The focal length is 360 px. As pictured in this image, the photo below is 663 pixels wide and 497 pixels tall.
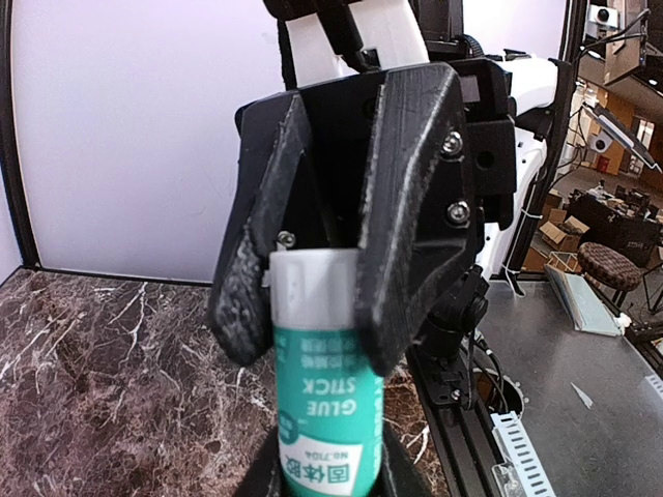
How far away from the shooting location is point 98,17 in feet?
1.34

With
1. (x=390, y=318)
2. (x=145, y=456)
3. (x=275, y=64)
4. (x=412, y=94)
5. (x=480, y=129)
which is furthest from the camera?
(x=275, y=64)

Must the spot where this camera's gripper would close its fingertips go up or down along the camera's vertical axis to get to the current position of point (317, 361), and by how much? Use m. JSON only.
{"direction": "up", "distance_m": 0.034}

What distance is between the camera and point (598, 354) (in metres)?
0.48

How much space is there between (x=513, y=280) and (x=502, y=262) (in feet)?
0.14

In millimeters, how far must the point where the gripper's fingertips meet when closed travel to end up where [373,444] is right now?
32

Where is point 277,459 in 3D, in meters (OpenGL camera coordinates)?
(-0.011, -0.048, -0.072)

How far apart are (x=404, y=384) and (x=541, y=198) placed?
443 mm

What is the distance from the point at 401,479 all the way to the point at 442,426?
1.196 ft

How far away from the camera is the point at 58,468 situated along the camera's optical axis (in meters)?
0.24

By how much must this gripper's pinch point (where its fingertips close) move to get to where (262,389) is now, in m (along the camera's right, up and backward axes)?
(-0.074, -0.112, -0.305)

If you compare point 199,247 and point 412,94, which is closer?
point 412,94

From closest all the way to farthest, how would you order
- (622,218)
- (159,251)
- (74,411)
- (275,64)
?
(74,411), (275,64), (159,251), (622,218)

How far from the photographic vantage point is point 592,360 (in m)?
0.47

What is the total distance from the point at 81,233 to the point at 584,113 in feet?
3.26

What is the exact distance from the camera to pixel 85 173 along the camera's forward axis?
0.53 m

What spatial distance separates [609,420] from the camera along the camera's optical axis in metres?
0.35

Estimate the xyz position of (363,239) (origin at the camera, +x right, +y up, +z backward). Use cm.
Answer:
(0.7, 0.2, -6.1)

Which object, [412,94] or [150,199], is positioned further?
[150,199]

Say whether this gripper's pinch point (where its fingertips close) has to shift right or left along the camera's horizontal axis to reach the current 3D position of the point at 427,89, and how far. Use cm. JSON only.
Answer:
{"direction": "right", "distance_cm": 2.5}

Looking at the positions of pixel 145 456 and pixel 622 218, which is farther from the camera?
pixel 622 218

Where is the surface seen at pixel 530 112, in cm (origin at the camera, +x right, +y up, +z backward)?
(25.3, 16.7, -36.0)

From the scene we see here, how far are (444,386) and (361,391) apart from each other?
408 millimetres

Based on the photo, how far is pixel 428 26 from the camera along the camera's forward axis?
0.496 ft

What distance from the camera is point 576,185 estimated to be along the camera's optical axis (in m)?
3.38

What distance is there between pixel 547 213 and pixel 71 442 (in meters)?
3.62

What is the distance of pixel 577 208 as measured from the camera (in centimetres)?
284.7
